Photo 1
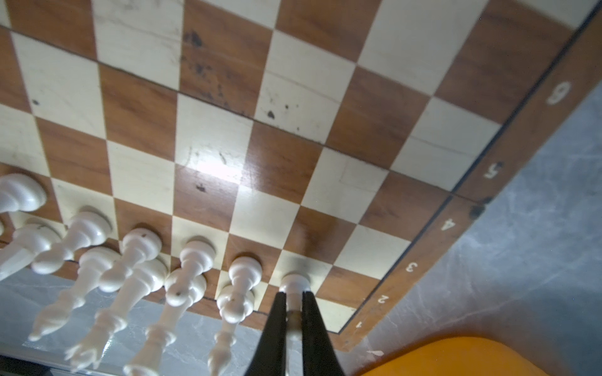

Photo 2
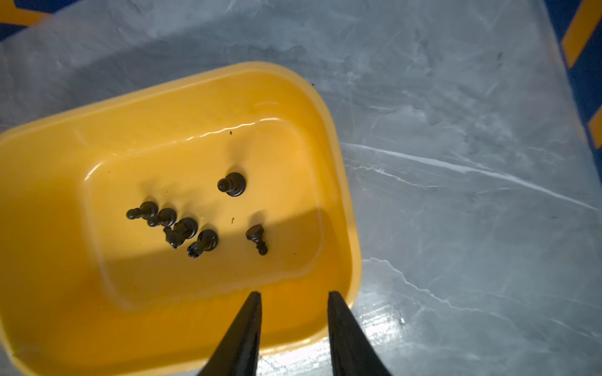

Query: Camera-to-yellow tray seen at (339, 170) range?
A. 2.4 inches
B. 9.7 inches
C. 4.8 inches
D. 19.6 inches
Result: C
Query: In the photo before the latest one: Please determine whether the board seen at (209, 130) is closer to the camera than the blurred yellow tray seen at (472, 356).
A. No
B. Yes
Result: B
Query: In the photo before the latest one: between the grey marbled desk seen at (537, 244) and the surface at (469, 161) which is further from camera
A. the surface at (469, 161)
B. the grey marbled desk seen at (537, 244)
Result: B
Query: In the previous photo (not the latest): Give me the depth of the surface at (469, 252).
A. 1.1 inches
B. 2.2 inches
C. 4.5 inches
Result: C
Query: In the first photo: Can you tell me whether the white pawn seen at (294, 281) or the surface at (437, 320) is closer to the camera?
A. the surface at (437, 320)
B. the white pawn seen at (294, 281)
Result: B
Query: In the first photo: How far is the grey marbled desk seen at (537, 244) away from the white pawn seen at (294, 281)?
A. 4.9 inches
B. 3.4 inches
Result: A
